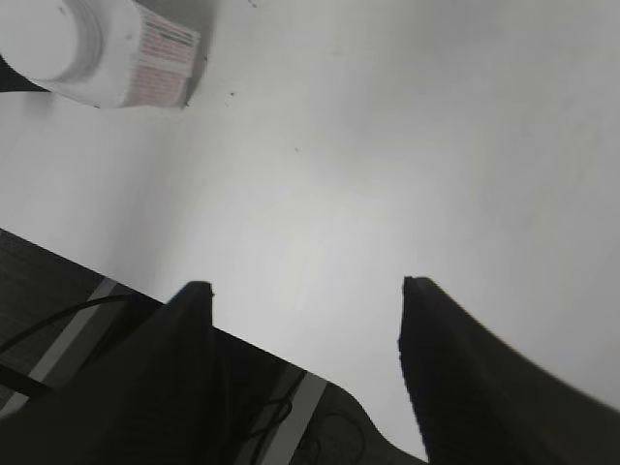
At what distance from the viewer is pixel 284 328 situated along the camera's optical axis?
351mm

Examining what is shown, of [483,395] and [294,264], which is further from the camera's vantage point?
[294,264]

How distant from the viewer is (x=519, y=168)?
0.996 feet

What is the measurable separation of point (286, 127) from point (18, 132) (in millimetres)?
197

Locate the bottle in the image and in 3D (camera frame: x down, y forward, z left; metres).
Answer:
[117,58], at (-0.073, 0.224, 0.091)

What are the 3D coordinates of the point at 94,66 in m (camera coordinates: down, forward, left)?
(-0.067, 0.216, 0.098)

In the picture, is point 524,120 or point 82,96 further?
point 524,120

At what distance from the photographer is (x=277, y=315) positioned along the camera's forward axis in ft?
1.146

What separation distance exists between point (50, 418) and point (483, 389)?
0.062m

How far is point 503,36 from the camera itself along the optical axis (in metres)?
0.289

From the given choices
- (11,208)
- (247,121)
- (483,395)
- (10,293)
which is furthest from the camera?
(10,293)

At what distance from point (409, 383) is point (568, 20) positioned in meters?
0.261

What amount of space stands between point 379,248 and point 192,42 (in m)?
0.180

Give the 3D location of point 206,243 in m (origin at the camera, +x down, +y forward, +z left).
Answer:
(0.021, 0.345, 0.076)

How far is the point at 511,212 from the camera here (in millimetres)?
310

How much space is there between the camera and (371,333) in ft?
1.123

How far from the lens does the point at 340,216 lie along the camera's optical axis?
0.328 meters

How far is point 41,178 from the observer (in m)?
0.352
